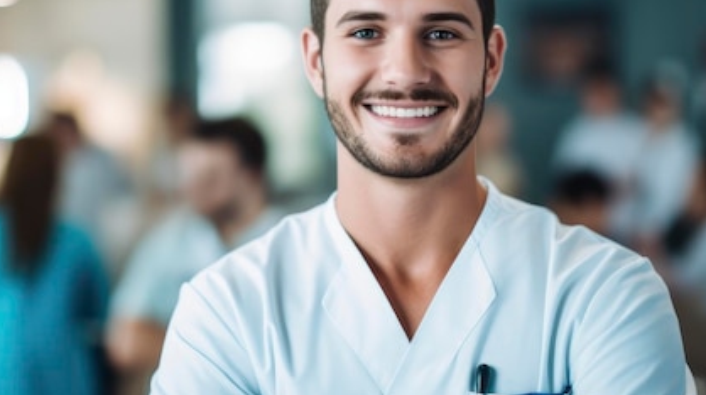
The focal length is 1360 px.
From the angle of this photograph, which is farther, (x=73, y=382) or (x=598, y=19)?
(x=598, y=19)

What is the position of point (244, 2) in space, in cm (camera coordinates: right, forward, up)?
(-60, 751, 108)

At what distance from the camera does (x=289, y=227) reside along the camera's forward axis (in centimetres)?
182

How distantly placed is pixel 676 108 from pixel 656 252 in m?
1.81

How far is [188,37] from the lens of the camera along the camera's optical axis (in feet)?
24.6

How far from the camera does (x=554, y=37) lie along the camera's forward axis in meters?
7.83

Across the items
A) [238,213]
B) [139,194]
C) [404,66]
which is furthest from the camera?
[139,194]

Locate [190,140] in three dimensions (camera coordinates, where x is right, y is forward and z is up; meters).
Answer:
(-0.46, 3.81, 0.16)

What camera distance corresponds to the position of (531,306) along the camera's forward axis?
5.59 ft

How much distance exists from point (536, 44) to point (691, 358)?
396cm

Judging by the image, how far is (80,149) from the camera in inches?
277

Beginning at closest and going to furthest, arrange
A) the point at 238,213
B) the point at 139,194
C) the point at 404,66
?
the point at 404,66 < the point at 238,213 < the point at 139,194

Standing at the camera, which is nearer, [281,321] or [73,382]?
[281,321]

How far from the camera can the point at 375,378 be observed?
1.70 metres

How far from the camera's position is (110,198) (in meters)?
7.18

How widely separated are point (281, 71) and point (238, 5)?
43 cm

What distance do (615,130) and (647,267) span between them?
5.92 meters

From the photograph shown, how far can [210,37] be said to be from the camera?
295 inches

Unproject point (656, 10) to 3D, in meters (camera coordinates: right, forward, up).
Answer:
(1.74, 7.82, 1.07)

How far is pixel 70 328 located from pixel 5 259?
0.28 m

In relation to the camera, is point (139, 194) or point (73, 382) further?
point (139, 194)

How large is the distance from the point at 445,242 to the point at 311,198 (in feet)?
18.7

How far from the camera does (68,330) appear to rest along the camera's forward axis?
4100mm
